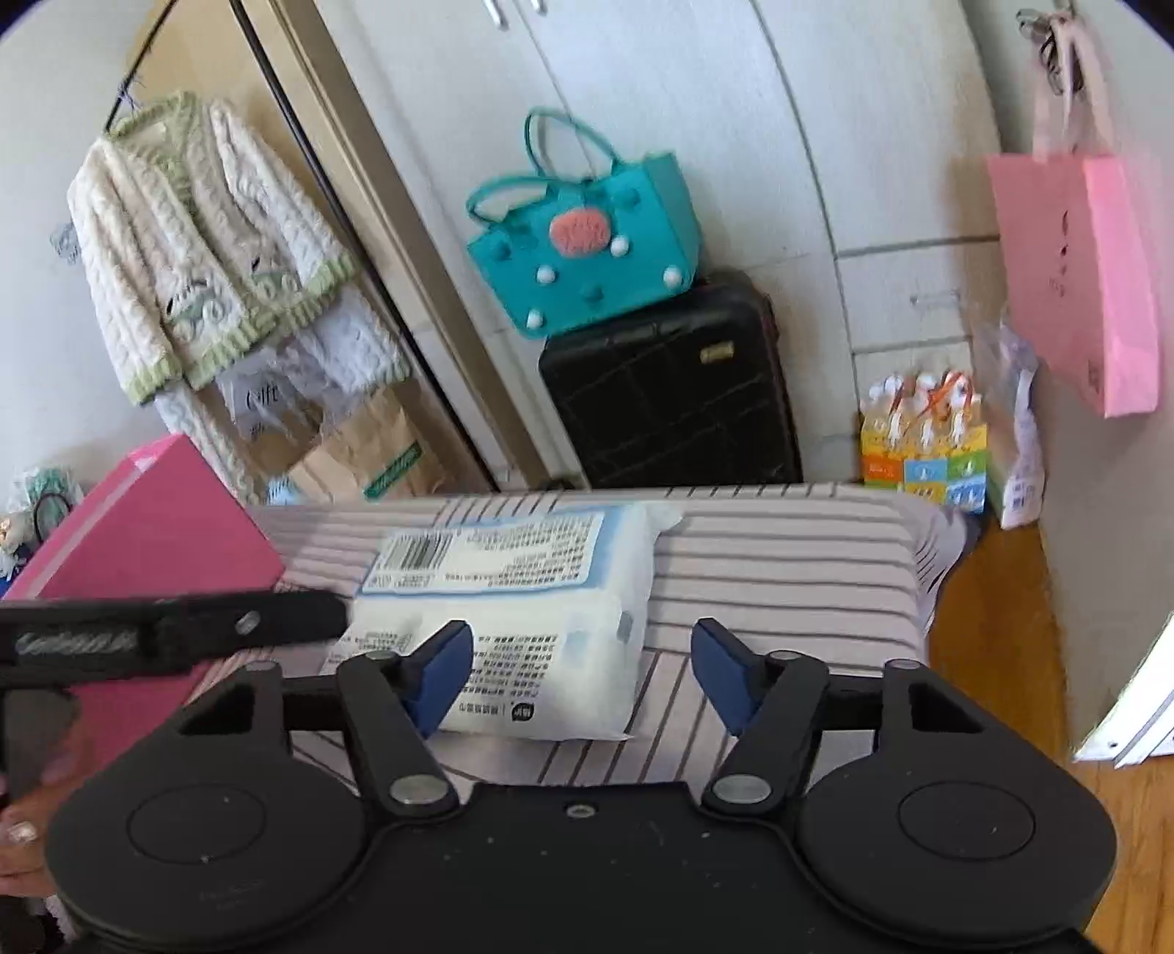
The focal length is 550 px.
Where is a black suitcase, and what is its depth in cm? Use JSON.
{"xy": [670, 392], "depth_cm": 79.1}
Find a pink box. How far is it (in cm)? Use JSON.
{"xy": [161, 528], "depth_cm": 24.1}
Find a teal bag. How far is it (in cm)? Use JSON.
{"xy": [596, 249], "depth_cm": 70.8}
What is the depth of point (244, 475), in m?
1.01
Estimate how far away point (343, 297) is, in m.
1.13
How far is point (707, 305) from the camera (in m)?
0.73
